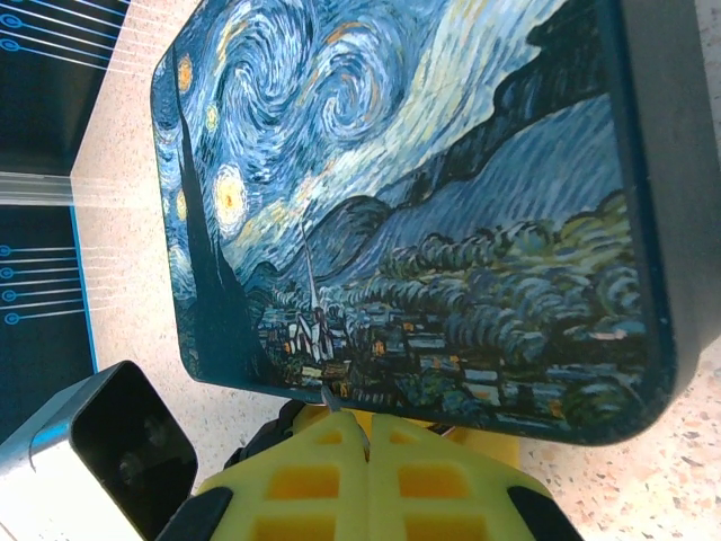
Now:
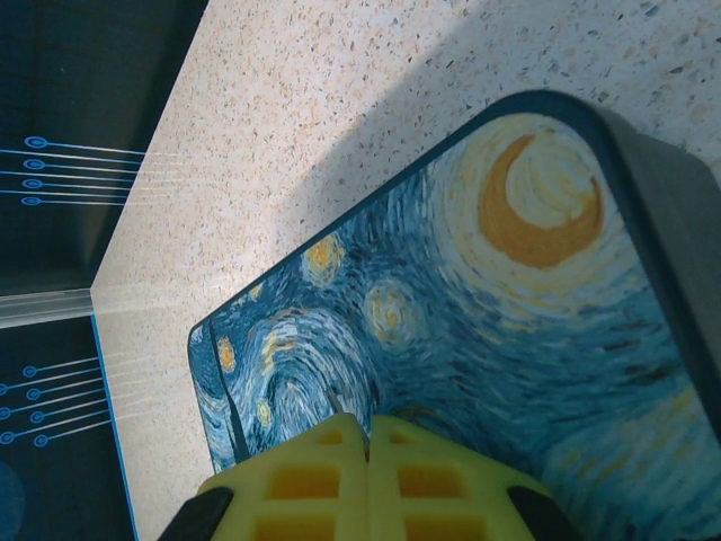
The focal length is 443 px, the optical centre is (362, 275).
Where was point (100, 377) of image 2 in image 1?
[76, 267]
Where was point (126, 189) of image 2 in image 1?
[110, 49]
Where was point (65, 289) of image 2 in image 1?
[45, 173]
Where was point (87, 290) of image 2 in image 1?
[67, 178]
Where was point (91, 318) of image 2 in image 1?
[70, 209]
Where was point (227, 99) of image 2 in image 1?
out of view
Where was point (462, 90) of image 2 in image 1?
out of view
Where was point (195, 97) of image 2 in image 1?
out of view
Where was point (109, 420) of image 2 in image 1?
[83, 310]
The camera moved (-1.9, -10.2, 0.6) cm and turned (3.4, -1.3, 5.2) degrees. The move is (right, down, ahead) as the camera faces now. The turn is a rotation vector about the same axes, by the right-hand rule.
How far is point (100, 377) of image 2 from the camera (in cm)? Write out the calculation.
Match in image 1: (76, 267)
Lens distortion: small
With the camera's turn undone = (76, 267) rotated by (-3.4, 1.3, -5.2) degrees = (91, 318)
Parallax in y = 318 - 377 = -59 px
Pixels from centre = 318 - 275 = 43 px
Depth = (focal length * move down - pixels from centre * move ahead) / parallax = (443 * (-10.2) - 43 * 0.6) / (-59) = (-4518.6 - 25.8) / (-59) = -4544.4 / (-59) = 77.0 cm
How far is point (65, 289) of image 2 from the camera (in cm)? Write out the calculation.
Match in image 1: (45, 173)
Lens distortion: small
With the camera's turn undone = (45, 173) rotated by (-3.4, 1.3, -5.2) degrees = (56, 229)
Parallax in y = 229 - 289 = -60 px
Pixels from centre = 229 - 275 = -46 px
Depth = (focal length * move down - pixels from centre * move ahead) / parallax = (443 * (-10.2) - (-46) * 0.6) / (-60) = (-4518.6 - (-27.6)) / (-60) = -4491 / (-60) = 74.8 cm
